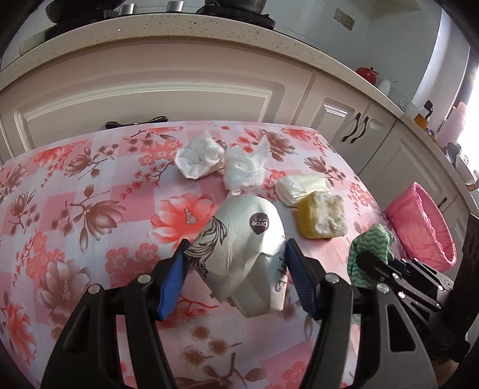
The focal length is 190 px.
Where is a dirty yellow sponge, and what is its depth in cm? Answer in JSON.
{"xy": [321, 209], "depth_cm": 20.3}
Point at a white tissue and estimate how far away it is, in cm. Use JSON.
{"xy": [202, 157], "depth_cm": 20.8}
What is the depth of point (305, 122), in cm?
45.2
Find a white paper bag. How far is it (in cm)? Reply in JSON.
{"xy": [236, 253], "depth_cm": 10.1}
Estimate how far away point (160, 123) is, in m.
0.297
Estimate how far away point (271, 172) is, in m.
0.279
